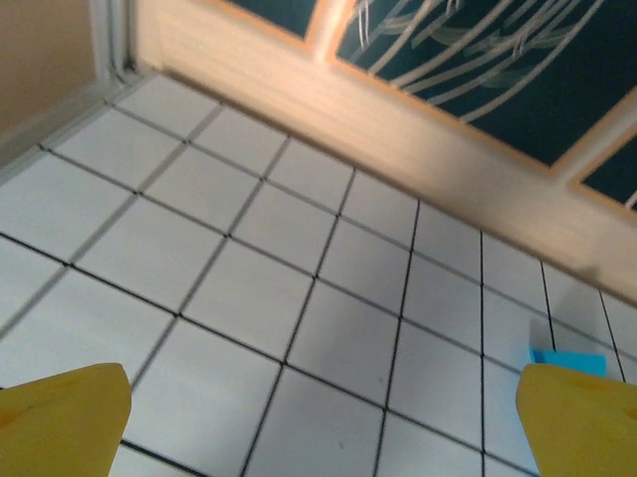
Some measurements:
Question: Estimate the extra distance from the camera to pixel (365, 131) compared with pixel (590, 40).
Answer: approx. 13.1cm

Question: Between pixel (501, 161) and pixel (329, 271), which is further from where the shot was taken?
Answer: pixel (501, 161)

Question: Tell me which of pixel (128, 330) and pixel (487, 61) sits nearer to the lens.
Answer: pixel (128, 330)

